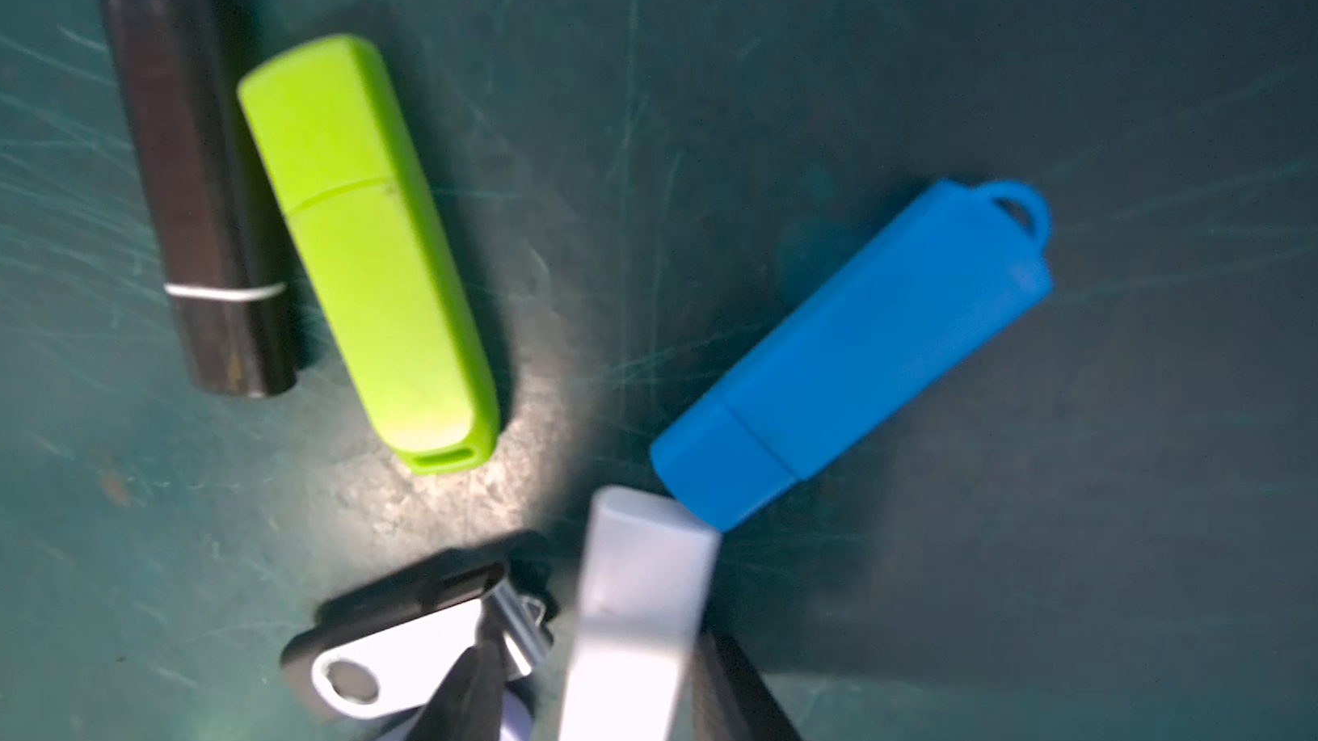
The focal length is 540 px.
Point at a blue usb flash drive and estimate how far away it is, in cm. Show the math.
Location: (945, 278)
Endpoints: (816, 293), (902, 404)
Span in the image = sqrt((902 - 816)^2 + (404 - 293)^2) = 140 px
Actual span ≈ 1.7 cm
Distance from the camera = focal length * actual span / span in the image = 540 * 1.7 / 140 = 6.6 cm
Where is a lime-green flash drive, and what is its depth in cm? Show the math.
Location: (330, 132)
Endpoints: (313, 284), (443, 234)
Span in the image = sqrt((443 - 313)^2 + (284 - 234)^2) = 139 px
Actual span ≈ 2.0 cm
Distance from the camera = focal length * actual span / span in the image = 540 * 2.0 / 139 = 7.8 cm
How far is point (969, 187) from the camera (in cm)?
6.2
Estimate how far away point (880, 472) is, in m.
0.082
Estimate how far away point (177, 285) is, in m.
0.083
